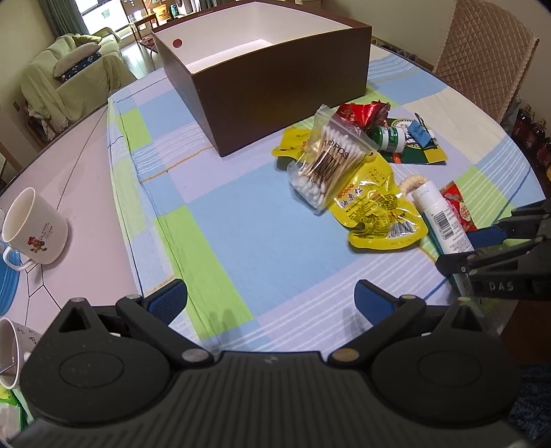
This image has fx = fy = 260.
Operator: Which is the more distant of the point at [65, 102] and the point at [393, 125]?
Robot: the point at [65, 102]
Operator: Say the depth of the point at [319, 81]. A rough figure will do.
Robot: 29 cm
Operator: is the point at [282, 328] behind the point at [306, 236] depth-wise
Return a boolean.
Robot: false
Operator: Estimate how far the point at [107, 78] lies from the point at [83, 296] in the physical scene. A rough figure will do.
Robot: 190 cm
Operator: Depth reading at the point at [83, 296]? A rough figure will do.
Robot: 25 cm
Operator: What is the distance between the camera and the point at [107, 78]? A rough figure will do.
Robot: 140 cm
